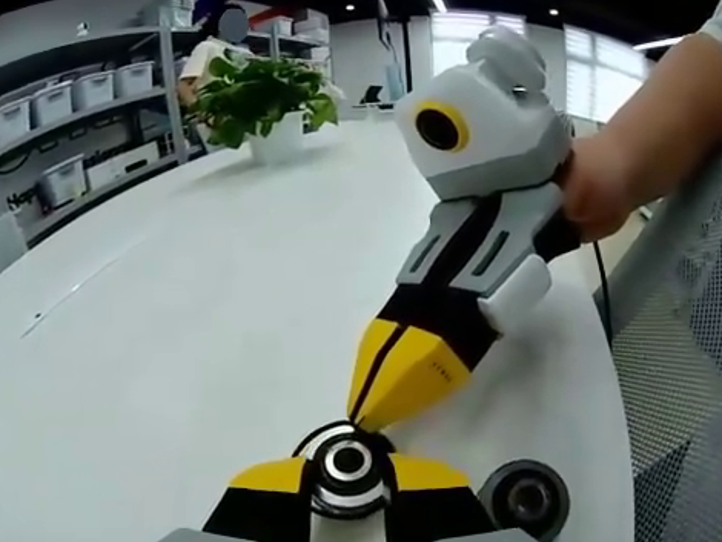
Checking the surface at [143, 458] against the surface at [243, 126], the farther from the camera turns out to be the surface at [243, 126].
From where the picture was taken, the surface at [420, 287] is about 14.8 cm away.
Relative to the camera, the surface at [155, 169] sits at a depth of 215.5 cm.
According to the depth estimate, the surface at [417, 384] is 11.6 cm from the camera.
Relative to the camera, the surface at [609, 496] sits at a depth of 9.4 cm.
